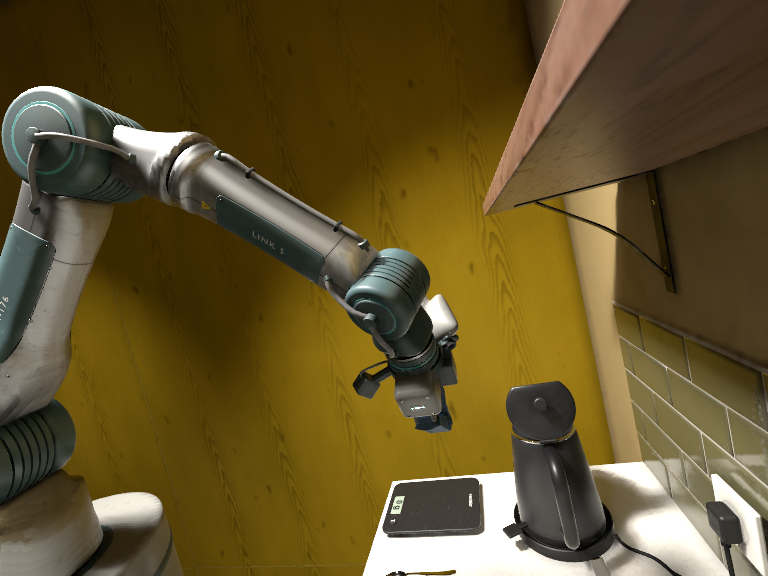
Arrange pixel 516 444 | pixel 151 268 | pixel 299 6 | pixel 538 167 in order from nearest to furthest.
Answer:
1. pixel 538 167
2. pixel 516 444
3. pixel 299 6
4. pixel 151 268

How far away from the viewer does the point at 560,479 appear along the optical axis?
1.952 feet

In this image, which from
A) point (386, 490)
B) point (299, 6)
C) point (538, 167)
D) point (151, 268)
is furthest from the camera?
point (151, 268)

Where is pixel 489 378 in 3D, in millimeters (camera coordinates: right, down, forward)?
(336, 289, 1161)

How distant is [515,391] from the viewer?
0.67m

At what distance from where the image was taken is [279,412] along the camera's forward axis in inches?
53.39

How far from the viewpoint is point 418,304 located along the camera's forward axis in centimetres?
37.9

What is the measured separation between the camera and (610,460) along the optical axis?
3.643ft

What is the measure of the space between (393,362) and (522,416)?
0.37 meters

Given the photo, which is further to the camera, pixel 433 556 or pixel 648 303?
pixel 433 556

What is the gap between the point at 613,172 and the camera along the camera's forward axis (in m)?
0.42

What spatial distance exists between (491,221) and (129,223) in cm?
133.5

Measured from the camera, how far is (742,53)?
10.9cm

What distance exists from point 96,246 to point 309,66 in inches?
38.68

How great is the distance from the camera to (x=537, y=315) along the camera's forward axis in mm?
1103

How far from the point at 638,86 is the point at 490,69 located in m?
1.11

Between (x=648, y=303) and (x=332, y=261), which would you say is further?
(x=648, y=303)

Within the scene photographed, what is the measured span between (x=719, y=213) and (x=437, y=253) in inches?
29.85

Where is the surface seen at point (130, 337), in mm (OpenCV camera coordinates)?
(-1023, 200, 1469)

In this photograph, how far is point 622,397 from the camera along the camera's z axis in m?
0.91

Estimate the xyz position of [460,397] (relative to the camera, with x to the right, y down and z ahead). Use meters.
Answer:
(0.250, 0.358, 1.191)

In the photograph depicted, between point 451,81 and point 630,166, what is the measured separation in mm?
828

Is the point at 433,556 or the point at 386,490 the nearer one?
the point at 433,556
